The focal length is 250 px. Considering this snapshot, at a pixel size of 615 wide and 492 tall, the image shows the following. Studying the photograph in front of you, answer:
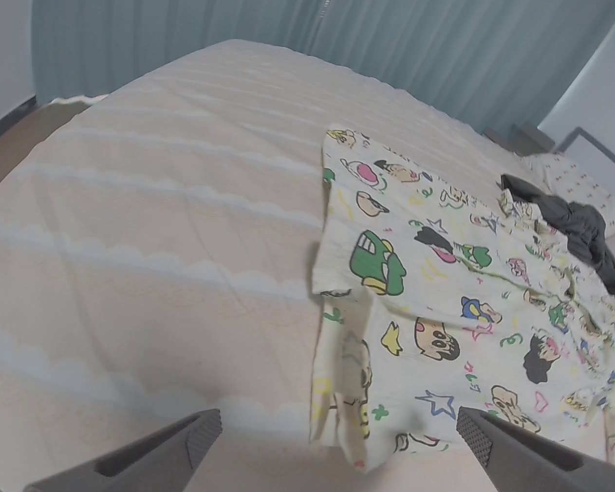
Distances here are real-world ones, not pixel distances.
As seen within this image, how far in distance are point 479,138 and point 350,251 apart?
1.209 meters

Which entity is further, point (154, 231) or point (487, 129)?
point (487, 129)

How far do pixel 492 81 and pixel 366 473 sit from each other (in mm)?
1914

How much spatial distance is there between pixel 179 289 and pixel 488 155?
38.98 inches

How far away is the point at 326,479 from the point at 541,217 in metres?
0.645

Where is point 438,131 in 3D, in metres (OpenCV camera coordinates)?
(0.372, -0.350, 0.663)

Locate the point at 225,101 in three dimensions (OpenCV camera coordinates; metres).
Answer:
(-0.125, -0.218, 0.356)

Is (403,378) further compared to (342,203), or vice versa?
(342,203)

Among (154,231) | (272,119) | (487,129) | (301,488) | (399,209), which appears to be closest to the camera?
(301,488)

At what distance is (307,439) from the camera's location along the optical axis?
3.79 inches

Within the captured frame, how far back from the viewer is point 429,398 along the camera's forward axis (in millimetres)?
115

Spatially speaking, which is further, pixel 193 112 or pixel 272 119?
pixel 272 119

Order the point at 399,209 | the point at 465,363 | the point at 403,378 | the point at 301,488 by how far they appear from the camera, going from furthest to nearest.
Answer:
the point at 399,209 → the point at 465,363 → the point at 403,378 → the point at 301,488

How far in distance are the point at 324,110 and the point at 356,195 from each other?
0.912 ft

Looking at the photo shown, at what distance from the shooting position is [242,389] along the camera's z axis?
0.108 m

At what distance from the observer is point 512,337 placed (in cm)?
17.1

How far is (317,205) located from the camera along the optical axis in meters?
0.226

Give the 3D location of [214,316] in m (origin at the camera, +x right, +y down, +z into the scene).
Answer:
(-0.052, 0.037, 0.132)

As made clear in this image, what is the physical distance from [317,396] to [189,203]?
0.538 ft

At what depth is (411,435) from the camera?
0.100 meters

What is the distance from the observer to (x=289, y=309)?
147mm

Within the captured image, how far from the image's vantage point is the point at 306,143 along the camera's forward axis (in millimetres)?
310

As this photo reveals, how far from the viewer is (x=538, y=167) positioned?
1.061 metres
